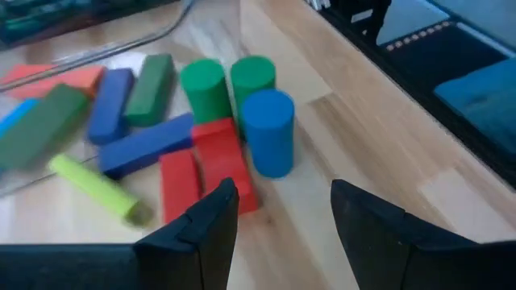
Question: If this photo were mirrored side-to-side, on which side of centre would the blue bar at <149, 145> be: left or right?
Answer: right

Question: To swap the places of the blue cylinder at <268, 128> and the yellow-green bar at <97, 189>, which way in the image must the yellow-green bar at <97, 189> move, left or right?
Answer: right

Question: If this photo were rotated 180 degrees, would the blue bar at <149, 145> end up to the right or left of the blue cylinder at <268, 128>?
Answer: right

